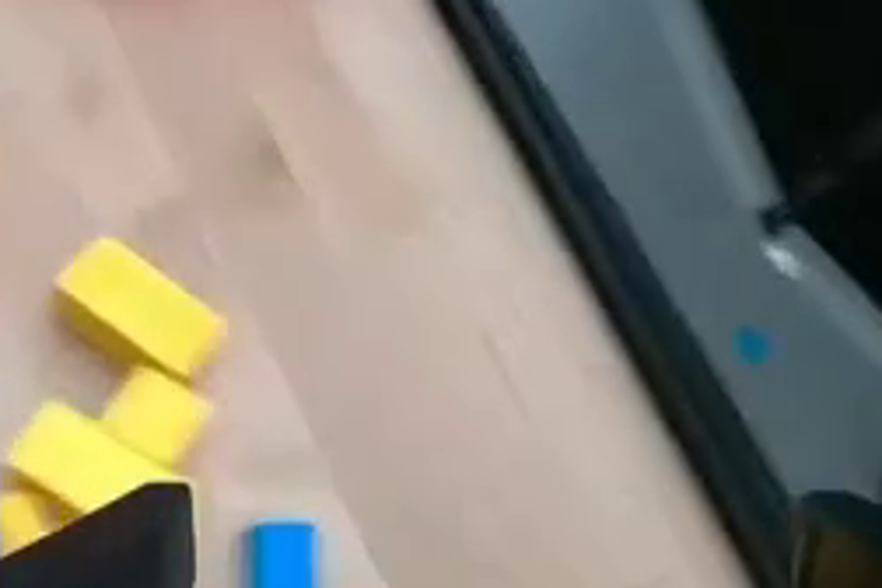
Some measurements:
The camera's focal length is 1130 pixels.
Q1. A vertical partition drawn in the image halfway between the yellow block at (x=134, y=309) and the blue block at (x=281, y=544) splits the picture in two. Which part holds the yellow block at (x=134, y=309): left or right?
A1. left

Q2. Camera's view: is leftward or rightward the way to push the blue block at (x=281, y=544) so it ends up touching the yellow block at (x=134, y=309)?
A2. leftward

